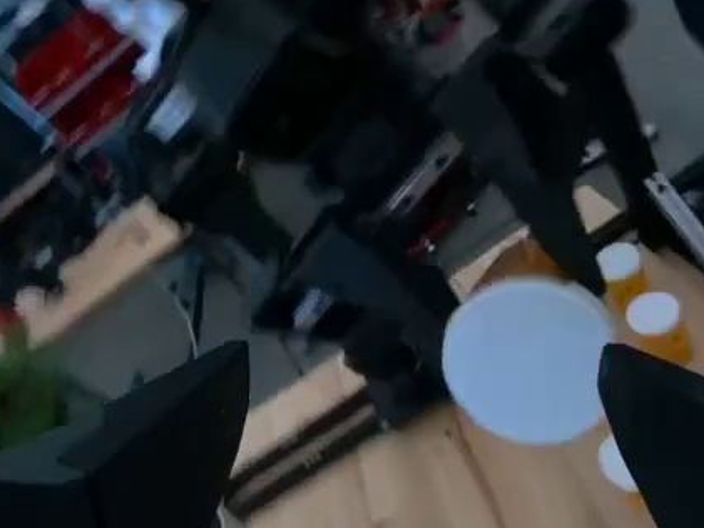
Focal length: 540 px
For this image, is the camera closer to the point at (173,191) or not, when compared with the point at (425,371)? Yes or no?

yes

Checking: how far is the point at (243,76) from my camera right now?

6.6 inches

what is distance of the point at (373,410) to the camera

29.4 inches

Work out how far the point at (547,253) is from the point at (173,191).

16.7 inches

Need depth of the point at (126,311) from the camera.

171.9 inches

Which is closest to the camera between the point at (547,253) and the point at (266,497)?

the point at (547,253)

